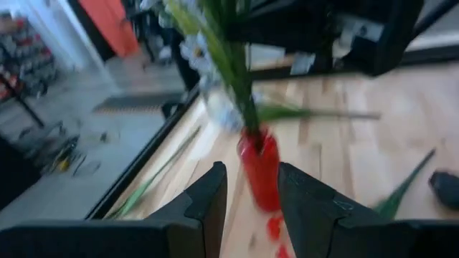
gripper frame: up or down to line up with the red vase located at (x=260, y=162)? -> down
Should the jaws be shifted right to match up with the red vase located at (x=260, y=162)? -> yes
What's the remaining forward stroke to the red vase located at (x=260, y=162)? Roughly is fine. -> ~15 cm
